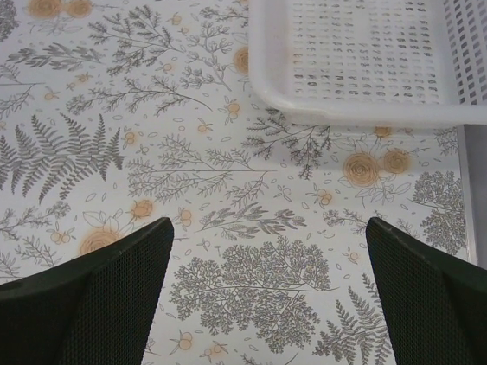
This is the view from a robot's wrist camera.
how much to nudge the hand left or right for the basket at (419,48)
18.2 centimeters to the right to line up with the basket.
What's the forward offset of the basket from the fingertips along the tool axis?
That'd be 31.4 centimeters.
